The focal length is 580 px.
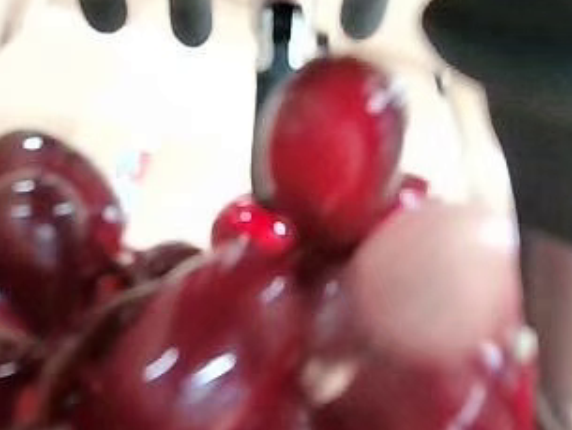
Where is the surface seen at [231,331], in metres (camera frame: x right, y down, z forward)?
(-0.009, 0.018, 0.092)

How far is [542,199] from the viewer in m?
0.064

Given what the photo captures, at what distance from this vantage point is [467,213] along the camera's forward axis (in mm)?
105

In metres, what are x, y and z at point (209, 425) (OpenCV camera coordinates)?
(-0.012, 0.031, 0.088)

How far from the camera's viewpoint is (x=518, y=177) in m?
0.066

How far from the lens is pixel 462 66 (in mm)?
61

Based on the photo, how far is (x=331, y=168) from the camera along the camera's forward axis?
10.5 centimetres

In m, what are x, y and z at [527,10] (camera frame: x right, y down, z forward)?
(0.021, -0.018, 0.053)

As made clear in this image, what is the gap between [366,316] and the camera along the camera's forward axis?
10.3cm

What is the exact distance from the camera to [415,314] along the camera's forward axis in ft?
0.331

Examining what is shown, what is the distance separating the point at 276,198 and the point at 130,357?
4.1 cm

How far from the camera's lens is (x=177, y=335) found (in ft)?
0.296

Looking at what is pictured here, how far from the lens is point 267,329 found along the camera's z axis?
0.094m
